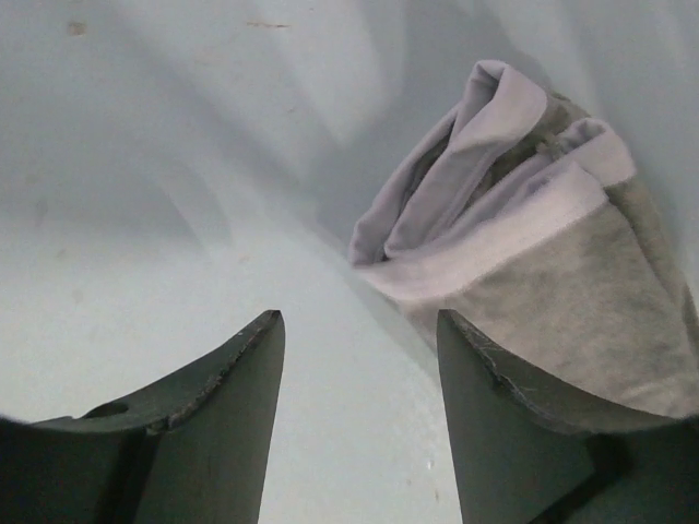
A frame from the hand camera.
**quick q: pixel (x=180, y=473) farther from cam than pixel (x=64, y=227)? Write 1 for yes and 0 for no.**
0

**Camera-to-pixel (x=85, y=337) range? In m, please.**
0.168

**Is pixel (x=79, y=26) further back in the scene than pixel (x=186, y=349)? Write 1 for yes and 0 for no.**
0

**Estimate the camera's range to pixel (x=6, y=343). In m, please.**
0.163

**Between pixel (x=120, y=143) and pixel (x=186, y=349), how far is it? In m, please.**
0.076

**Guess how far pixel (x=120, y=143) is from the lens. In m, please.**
0.153

